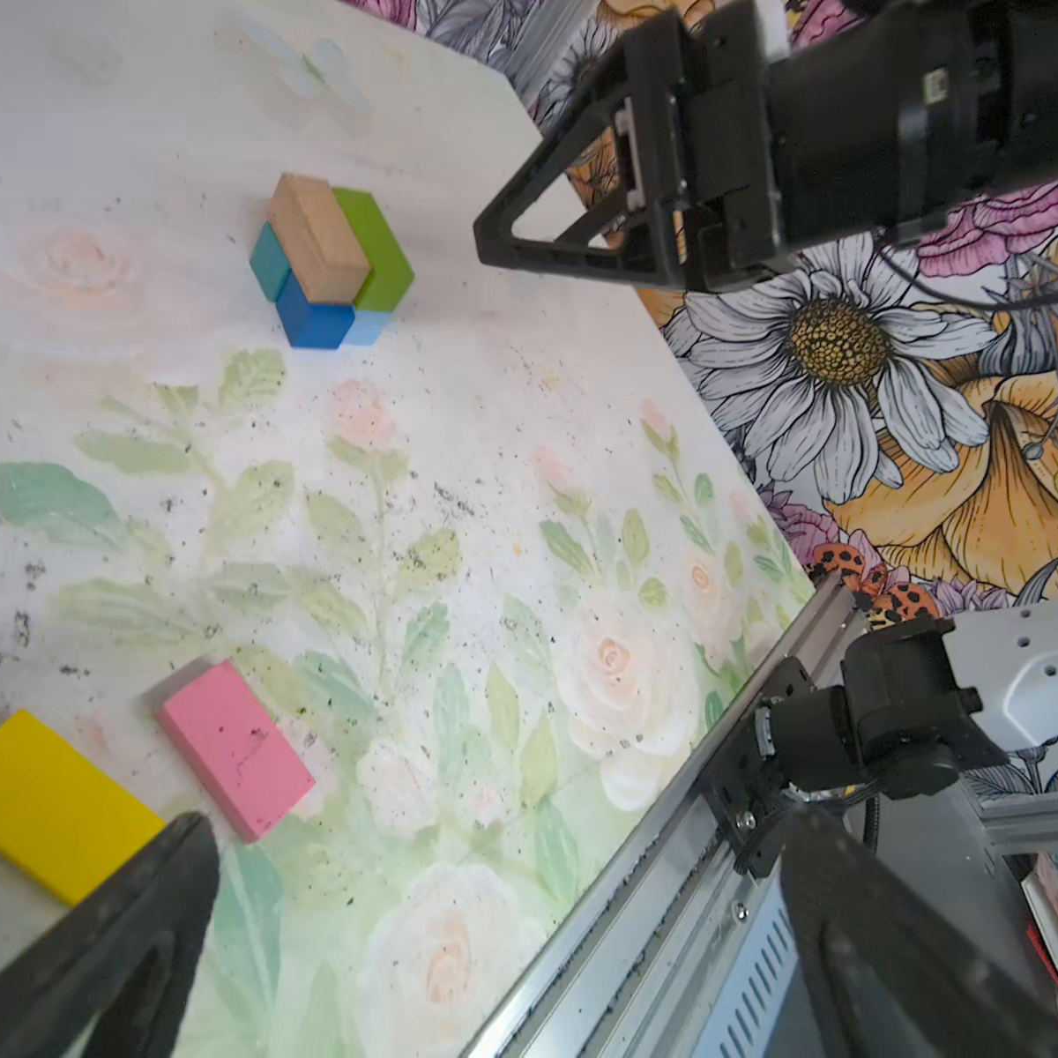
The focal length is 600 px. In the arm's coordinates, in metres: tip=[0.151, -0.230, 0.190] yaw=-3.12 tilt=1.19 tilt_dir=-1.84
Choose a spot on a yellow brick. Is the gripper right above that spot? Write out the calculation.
Yellow brick: pixel (45, 805)
Going straight down, the gripper lands at: (198, 922)
Gap right in the image ≈ -0.057 m
Gap up in the image ≈ 0.027 m
Image right, in the arm's axes = (cos(yaw), sin(yaw)) = (cos(-3.12), sin(-3.12)) = (-1.000, -0.022)
Image up, in the arm's axes = (-sin(yaw), cos(yaw)) = (0.022, -1.000)
Move = gap right × image right + gap up × image up = -0.057 × (-1.000, -0.022) + 0.027 × (0.022, -1.000) = (0.058, -0.026) m
Target = tip + move = (0.151, -0.230) + (0.058, -0.026) = (0.209, -0.256) m
Length of the move = √(0.058² + (-0.026)²) = 0.064 m
Lined up (within 0.02 m)? 0.064 ≥ 0.02, so no
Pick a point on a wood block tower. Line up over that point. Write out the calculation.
Wood block tower: pixel (324, 261)
Going straight down, the gripper lands at: (198, 922)
Gap right in the image ≈ -0.028 m, after correcting for the viewing angle (in raw pixels, the point is right of the landing spot)
Gap up in the image ≈ 0.273 m
Image right, in the arm's axes = (cos(yaw), sin(yaw)) = (cos(-3.12), sin(-3.12)) = (-1.000, -0.022)
Image up, in the arm's axes = (-sin(yaw), cos(yaw)) = (0.022, -1.000)
Move = gap right × image right + gap up × image up = -0.028 × (-1.000, -0.022) + 0.273 × (0.022, -1.000) = (0.034, -0.272) m
Target = tip + move = (0.151, -0.230) + (0.034, -0.272) = (0.185, -0.502) m
Length of the move = √(0.034² + (-0.272)²) = 0.274 m
Already lined up (within 0.02 m)? 0.274 ≥ 0.02, so no
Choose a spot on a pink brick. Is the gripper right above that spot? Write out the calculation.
Pink brick: pixel (234, 746)
Going straight down, the gripper lands at: (198, 922)
Gap right in the image ≈ -0.006 m, after correcting for the viewing angle (in raw pixels, the point is right of the landing spot)
Gap up in the image ≈ 0.053 m
Image right, in the arm's axes = (cos(yaw), sin(yaw)) = (cos(-3.12), sin(-3.12)) = (-1.000, -0.022)
Image up, in the arm's axes = (-sin(yaw), cos(yaw)) = (0.022, -1.000)
Move = gap right × image right + gap up × image up = -0.006 × (-1.000, -0.022) + 0.053 × (0.022, -1.000) = (0.007, -0.053) m
Target = tip + move = (0.151, -0.230) + (0.007, -0.053) = (0.158, -0.283) m
Length of the move = √(0.007² + (-0.053)²) = 0.053 m
Lined up (within 0.02 m)? 0.053 ≥ 0.02, so no
